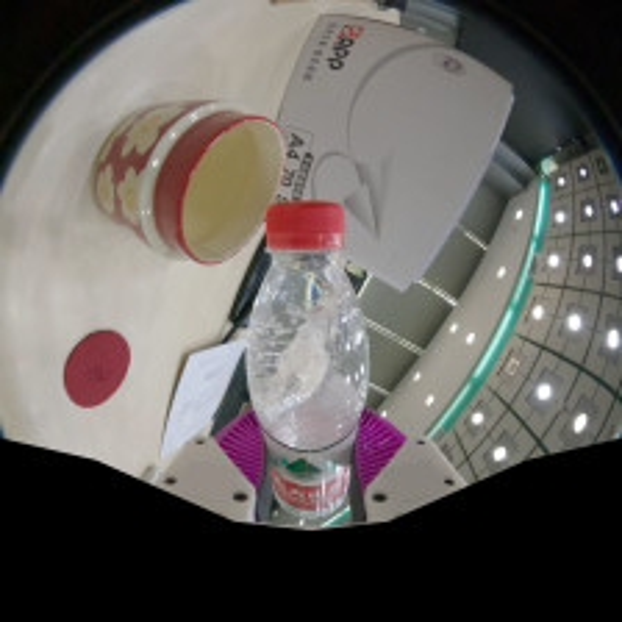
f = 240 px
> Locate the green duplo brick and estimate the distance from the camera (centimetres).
I can't tell, because I don't see any green duplo brick.
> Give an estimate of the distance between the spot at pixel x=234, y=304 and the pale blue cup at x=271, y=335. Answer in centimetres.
The camera can't see the pale blue cup from here.
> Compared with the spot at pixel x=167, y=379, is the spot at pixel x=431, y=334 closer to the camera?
No
